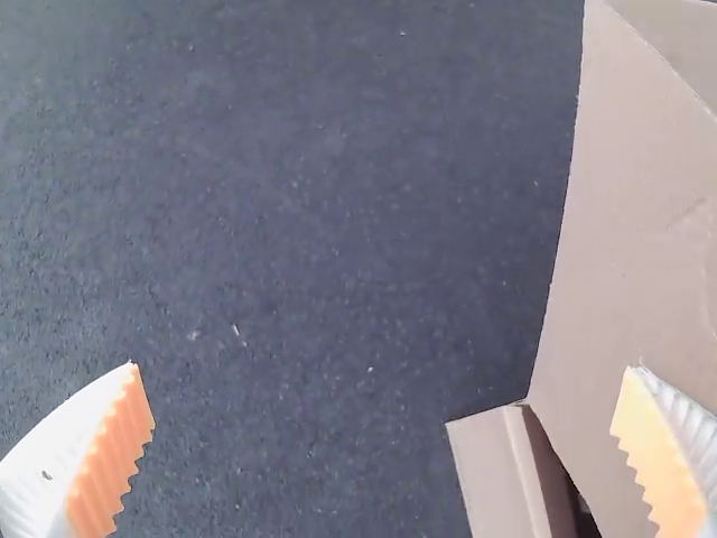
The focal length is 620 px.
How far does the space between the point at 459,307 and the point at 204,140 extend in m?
0.152

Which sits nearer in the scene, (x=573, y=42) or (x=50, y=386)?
(x=50, y=386)

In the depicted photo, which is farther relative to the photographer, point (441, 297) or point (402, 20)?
point (402, 20)

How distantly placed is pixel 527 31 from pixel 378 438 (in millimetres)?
253

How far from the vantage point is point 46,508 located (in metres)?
0.079

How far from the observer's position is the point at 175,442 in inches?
9.90

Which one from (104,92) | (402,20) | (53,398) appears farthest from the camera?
(402,20)

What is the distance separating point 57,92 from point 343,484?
26.4 cm

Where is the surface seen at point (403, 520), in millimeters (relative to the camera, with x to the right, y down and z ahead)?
(8, 106, 255)

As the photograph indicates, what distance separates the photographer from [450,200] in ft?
0.993

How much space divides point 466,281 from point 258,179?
0.112m

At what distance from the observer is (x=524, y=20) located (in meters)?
0.348

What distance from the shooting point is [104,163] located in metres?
0.285

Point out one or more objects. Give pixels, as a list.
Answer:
- lid [639, 258]

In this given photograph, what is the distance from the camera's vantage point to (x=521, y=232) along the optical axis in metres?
0.303

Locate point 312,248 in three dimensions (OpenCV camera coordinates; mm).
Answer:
(-34, -15, 286)

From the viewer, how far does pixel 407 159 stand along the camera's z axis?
12.05 inches

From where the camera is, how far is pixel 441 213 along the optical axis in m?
0.300
